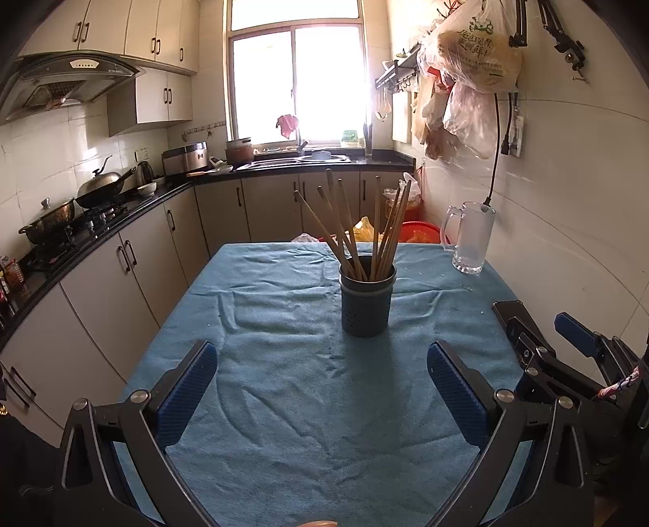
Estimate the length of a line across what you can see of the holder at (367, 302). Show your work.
Physical size ~ 7.1 cm
Edges: (341, 301), (390, 300)
Size in the image = sqrt((390 - 341)**2 + (301 - 300)**2) = 49 px
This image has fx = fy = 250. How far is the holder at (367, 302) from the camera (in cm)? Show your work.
Depth = focal length * physical size / size in the image = 250 * 7.1 / 49 = 36.2 cm
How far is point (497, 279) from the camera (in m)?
0.480
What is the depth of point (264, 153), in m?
1.863
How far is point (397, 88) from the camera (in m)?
1.331
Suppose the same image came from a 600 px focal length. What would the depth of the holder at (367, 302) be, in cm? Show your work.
Depth = focal length * physical size / size in the image = 600 * 7.1 / 49 = 86.9 cm
